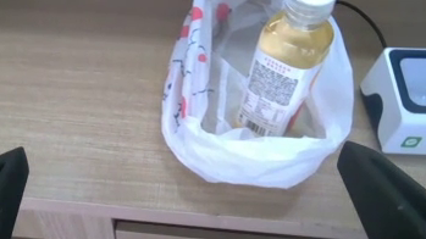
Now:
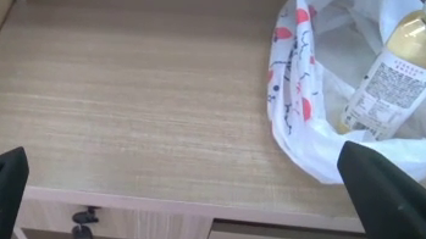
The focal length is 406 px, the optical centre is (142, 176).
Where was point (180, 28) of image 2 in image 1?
[94, 28]
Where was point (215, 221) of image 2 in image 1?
[116, 221]
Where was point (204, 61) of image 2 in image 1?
[113, 61]
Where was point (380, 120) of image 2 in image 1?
[266, 117]
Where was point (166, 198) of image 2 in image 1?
[51, 197]
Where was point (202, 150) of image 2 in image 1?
[94, 149]
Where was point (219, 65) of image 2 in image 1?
[127, 64]
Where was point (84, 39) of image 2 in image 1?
out of view
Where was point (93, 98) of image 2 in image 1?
out of view
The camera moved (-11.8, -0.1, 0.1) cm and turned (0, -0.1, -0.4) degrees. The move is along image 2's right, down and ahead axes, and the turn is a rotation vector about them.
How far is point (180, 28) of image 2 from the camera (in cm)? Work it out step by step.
Match in image 1: (94, 28)
Lens distortion: small
With the camera's turn undone = (94, 28) rotated by (0, 0.1, 0.4) degrees = (96, 28)
Shift in x = 96 - 180 = -84 px
Pixels from centre = 96 - 142 = -46 px
Depth = (focal length * move right - pixels from centre * move ahead) / shift = (406 * (-11.8) - (-46) * 0.1) / (-84) = (-4790.8 - (-4.6)) / (-84) = -4786.2 / (-84) = 57.0 cm
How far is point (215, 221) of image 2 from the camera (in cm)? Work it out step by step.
Match in image 1: (116, 221)
Lens distortion: small
With the camera's turn undone = (116, 221) rotated by (0, 0.1, 0.4) degrees = (116, 221)
Shift in x = 116 - 215 = -99 px
Pixels from centre = 116 - 142 = -26 px
Depth = (focal length * move right - pixels from centre * move ahead) / shift = (406 * (-11.8) - (-26) * 0.1) / (-99) = (-4790.8 - (-2.6)) / (-99) = -4788.2 / (-99) = 48.4 cm
